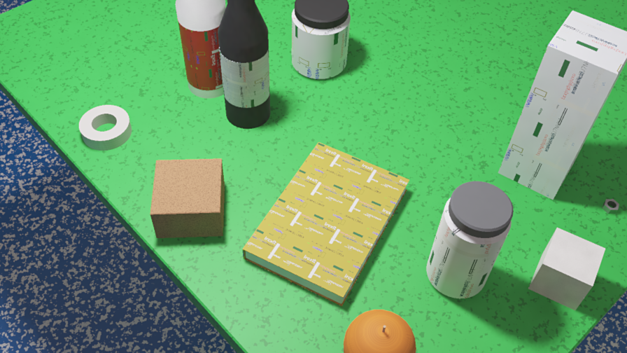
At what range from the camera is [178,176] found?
0.765 meters

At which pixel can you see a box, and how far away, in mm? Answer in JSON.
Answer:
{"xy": [565, 102], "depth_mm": 719}

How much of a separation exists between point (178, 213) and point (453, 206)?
0.978ft

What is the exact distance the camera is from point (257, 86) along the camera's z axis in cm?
82.7

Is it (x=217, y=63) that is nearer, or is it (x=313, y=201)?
(x=313, y=201)

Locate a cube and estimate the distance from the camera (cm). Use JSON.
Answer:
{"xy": [567, 269], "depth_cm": 69.8}

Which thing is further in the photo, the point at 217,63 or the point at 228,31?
the point at 217,63

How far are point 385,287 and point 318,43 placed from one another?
1.127ft

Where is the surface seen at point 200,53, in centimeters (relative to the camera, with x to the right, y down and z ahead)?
(-14.5, -15.7, 85.2)

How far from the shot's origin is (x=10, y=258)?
1.708 meters

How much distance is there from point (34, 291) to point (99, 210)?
27.4 centimetres

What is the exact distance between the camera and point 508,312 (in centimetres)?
72.4

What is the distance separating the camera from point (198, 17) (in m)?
0.809

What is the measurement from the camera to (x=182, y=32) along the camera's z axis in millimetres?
840

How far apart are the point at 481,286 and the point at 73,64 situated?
0.635 meters

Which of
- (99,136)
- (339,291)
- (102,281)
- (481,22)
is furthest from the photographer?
(102,281)

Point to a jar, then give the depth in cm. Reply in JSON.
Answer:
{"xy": [320, 37], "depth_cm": 88.0}

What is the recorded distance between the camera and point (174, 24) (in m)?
1.012

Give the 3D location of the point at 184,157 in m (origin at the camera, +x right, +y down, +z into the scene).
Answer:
(-0.164, -0.024, 0.846)

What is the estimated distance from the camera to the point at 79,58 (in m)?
0.957
